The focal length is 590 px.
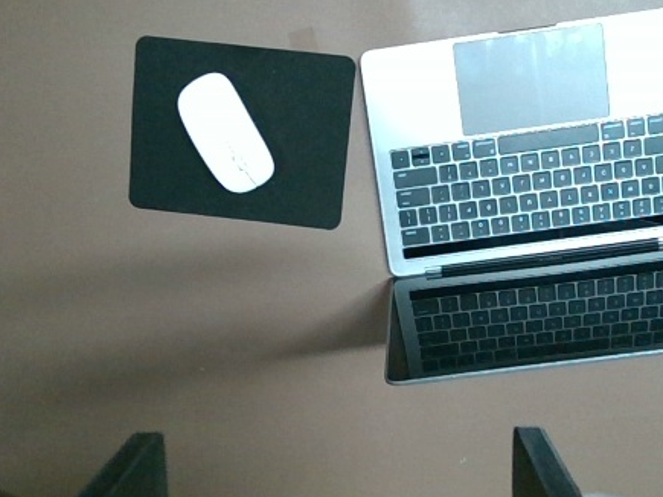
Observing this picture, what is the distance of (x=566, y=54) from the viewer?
19.95 inches

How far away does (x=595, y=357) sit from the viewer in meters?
0.36

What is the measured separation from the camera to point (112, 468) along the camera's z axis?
135 millimetres

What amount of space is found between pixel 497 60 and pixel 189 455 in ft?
1.63

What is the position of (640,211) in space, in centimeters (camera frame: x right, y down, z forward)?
(28.8, -3.4, 52.6)

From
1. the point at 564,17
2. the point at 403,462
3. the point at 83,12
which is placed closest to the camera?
the point at 564,17

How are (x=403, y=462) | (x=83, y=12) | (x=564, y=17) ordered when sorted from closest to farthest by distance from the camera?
(x=564, y=17) → (x=83, y=12) → (x=403, y=462)

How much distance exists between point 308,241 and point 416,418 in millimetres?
209

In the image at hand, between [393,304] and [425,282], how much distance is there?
5.1cm

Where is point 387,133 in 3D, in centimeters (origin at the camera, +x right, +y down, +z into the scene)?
(5.3, -10.7, 54.0)

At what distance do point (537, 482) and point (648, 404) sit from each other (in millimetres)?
530

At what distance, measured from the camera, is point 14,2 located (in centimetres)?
56.2

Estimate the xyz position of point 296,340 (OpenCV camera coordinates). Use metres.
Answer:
(-0.034, 0.091, 0.596)

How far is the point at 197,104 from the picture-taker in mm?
538

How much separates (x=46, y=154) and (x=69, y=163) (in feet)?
0.08

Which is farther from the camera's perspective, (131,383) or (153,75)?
(131,383)

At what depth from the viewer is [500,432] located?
0.59 m

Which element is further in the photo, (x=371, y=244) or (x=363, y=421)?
(x=363, y=421)

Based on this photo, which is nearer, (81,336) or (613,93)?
(613,93)

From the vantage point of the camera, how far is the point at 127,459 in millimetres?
139

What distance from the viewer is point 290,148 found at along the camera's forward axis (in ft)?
1.83

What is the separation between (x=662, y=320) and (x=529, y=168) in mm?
193

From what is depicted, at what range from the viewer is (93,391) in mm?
632
